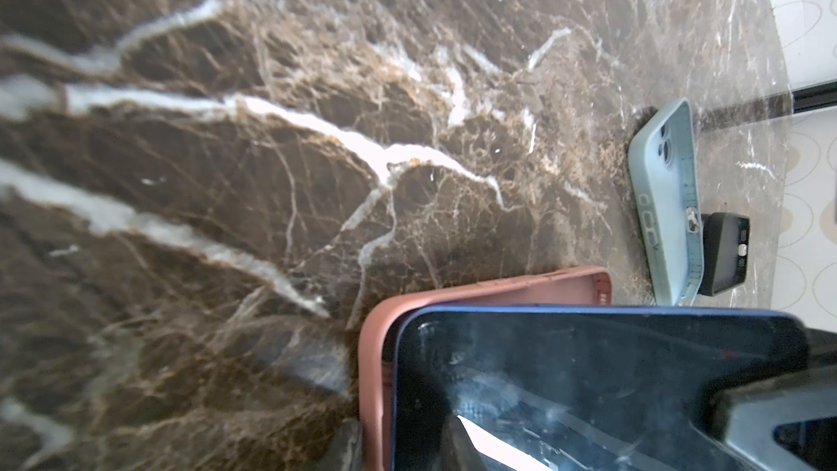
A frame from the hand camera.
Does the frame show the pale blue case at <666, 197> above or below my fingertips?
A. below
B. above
B
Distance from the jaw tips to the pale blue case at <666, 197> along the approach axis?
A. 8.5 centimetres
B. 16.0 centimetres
B
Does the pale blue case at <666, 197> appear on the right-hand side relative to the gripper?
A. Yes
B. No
A
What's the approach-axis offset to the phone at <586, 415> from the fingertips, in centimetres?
0.7 centimetres
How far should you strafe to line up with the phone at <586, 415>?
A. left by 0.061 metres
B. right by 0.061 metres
B
